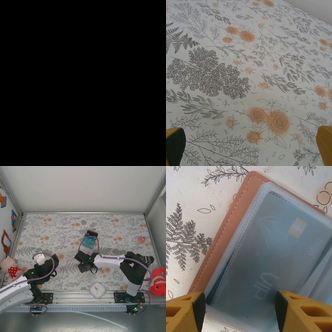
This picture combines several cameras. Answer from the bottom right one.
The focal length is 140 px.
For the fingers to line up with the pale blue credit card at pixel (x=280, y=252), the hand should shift 1 inch to the right.
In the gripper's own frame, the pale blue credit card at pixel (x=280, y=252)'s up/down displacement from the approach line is 1 inch up.
